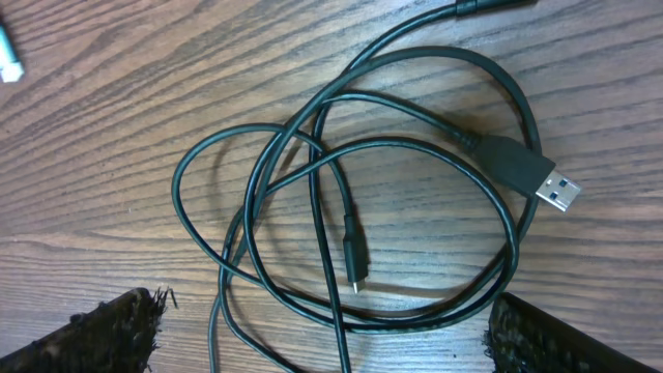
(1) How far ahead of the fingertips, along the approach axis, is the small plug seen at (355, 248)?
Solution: 7.3 cm.
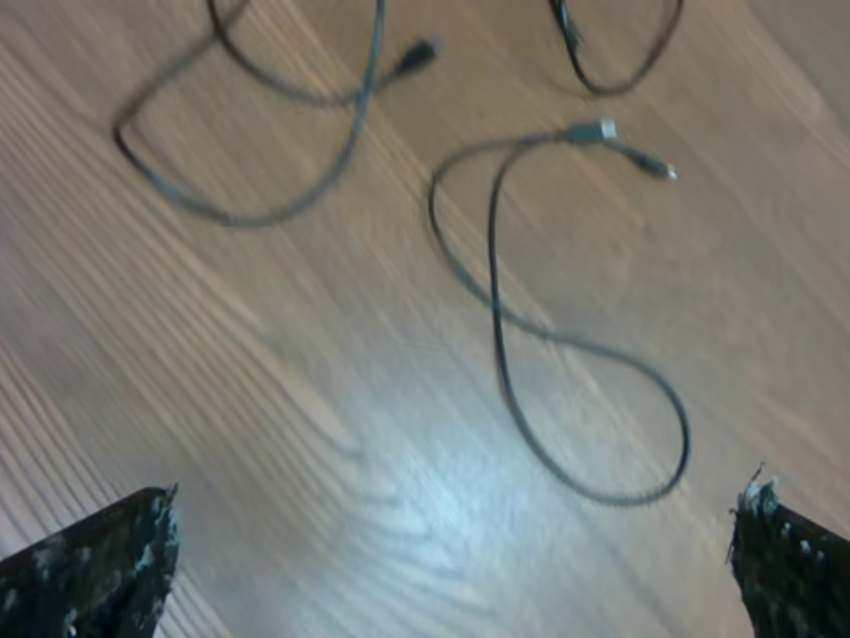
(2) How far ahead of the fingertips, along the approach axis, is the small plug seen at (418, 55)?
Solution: 41.9 cm.
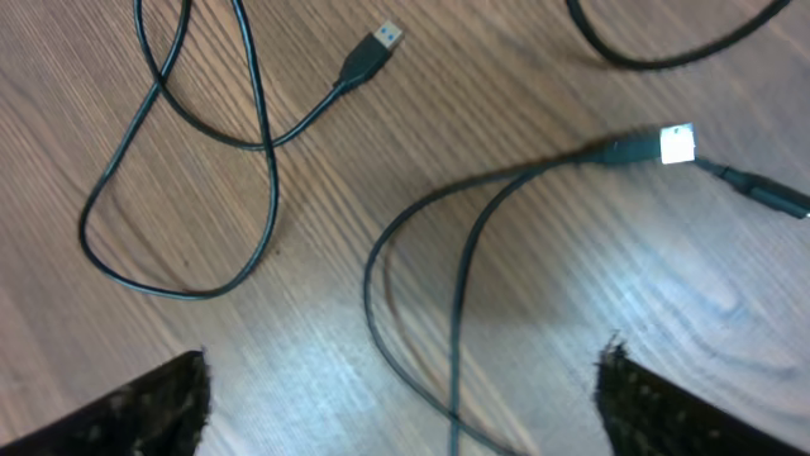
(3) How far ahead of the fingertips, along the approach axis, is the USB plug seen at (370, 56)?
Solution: 17.7 cm.
